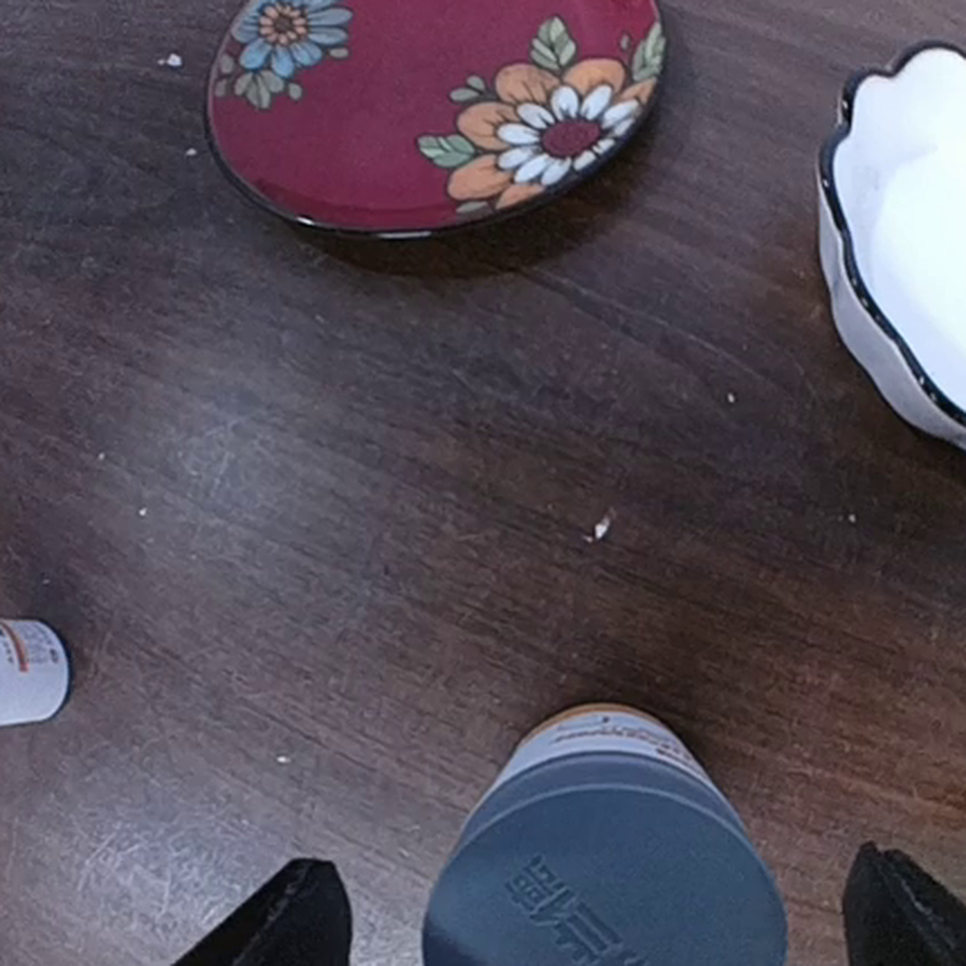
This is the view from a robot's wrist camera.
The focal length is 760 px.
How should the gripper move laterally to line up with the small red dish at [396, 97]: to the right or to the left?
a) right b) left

b

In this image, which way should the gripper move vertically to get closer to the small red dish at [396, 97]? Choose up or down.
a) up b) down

a

